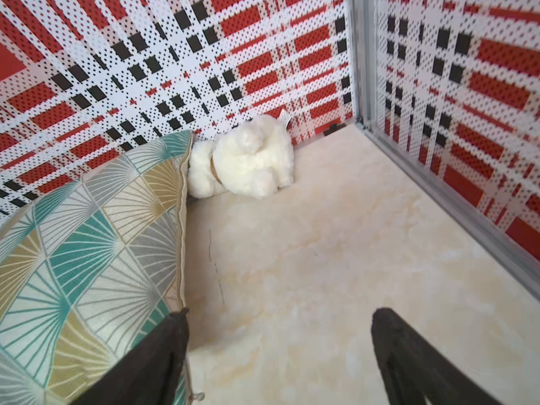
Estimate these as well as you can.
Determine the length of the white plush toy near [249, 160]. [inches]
Roughly 8.0 inches

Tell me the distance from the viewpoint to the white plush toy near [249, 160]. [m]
Roughly 0.404 metres

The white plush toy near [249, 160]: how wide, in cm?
Roughly 12.2 centimetres

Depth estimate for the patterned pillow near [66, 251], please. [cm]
Roughly 25.9 centimetres

